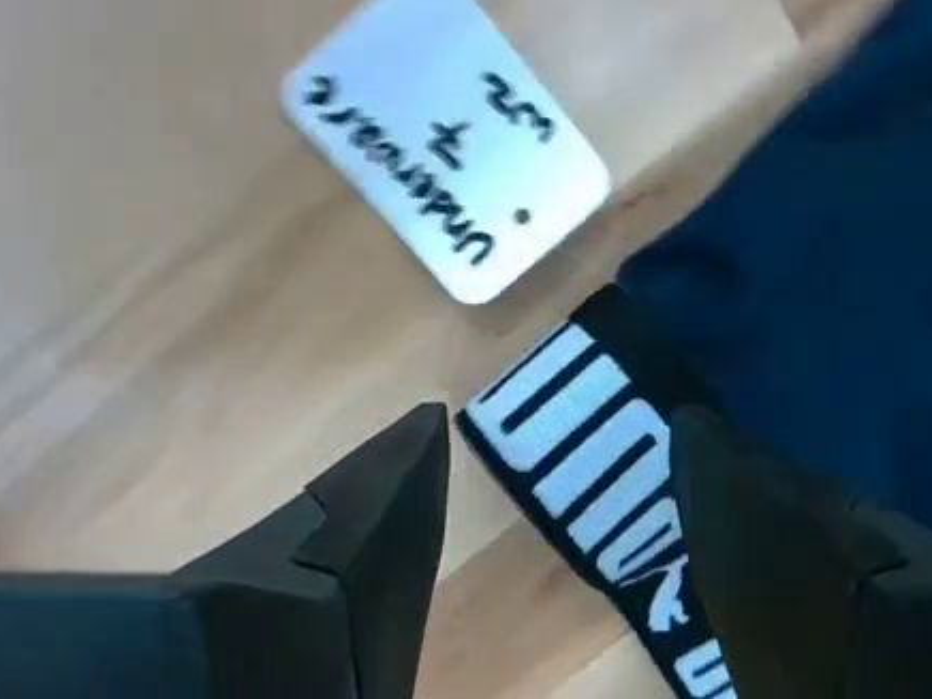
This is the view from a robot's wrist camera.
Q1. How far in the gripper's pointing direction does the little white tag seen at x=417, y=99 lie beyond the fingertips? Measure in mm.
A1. 26 mm

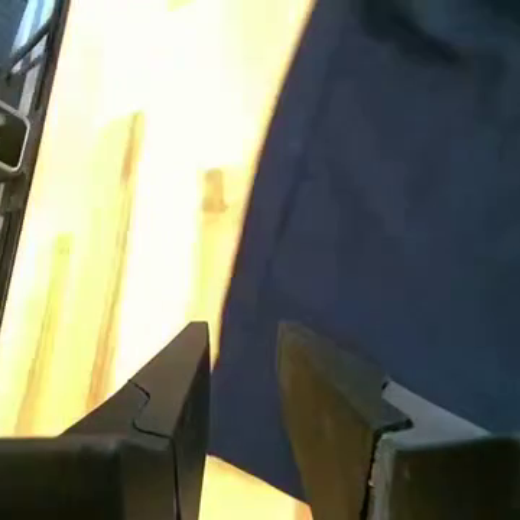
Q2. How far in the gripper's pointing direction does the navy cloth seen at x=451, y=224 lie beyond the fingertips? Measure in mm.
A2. 57 mm

